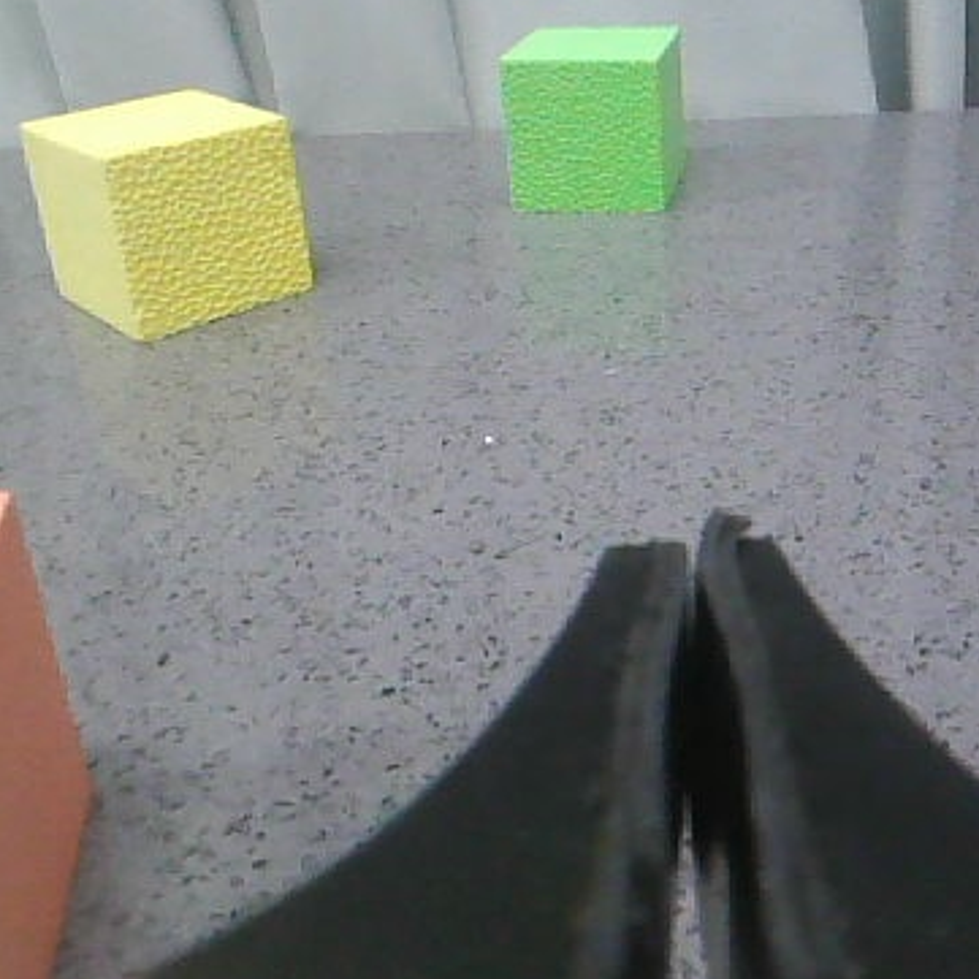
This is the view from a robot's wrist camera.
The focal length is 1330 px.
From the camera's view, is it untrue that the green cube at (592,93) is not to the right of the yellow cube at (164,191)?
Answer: yes
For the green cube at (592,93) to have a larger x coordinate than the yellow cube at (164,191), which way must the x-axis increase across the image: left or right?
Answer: right
